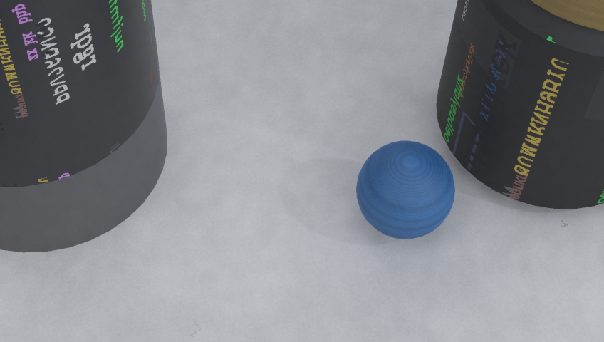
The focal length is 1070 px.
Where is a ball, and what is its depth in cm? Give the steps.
Pixel: (405, 189)
Opposite edges: (356, 190), (454, 190)
Apparent size = 454 - 356 = 98 px
True size ~ 3.2 cm
Depth = focal length * true size / apparent size = 1070 * 3.2 / 98 = 34.9 cm
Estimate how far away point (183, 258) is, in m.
0.361
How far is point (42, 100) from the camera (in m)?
0.298
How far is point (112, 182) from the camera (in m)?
0.347
